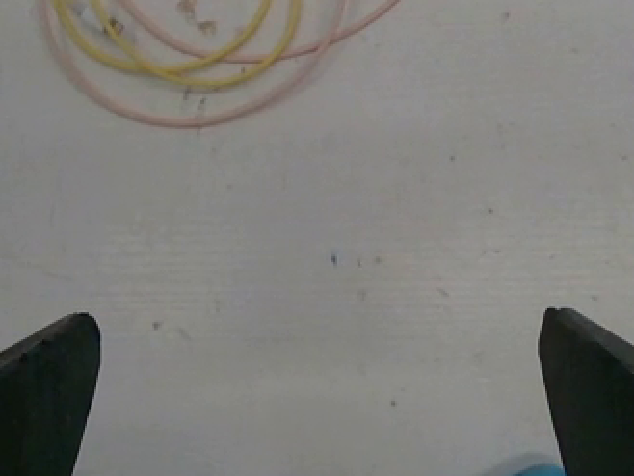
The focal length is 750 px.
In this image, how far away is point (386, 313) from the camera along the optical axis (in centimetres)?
31.2

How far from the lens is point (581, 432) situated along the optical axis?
12.4 cm

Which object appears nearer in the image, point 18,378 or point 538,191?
point 18,378

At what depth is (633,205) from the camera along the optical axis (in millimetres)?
315

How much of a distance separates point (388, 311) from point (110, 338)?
11.4 cm

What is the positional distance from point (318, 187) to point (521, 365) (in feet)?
0.37

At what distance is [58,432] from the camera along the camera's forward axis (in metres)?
0.13

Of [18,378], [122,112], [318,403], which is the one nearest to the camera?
[18,378]

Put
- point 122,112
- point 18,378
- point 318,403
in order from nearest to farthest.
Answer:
1. point 18,378
2. point 318,403
3. point 122,112

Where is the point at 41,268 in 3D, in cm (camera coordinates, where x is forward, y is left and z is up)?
(32.0, 11.4, -1.2)

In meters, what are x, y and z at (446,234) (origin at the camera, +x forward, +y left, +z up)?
(0.316, -0.055, 0.002)

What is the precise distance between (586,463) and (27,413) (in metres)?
0.09

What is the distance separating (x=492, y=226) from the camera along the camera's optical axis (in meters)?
0.32

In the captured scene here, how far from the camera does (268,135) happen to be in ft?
1.07

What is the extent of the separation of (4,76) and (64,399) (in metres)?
0.24

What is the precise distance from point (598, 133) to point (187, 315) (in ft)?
0.63

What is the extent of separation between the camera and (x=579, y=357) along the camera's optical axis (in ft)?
0.41

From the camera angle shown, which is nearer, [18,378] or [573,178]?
[18,378]

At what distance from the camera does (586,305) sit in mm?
310

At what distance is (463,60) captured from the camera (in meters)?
0.33

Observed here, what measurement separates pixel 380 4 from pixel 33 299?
0.20 meters

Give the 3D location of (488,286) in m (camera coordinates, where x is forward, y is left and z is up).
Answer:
(0.312, -0.072, -0.020)

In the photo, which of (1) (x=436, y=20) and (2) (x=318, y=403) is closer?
(2) (x=318, y=403)
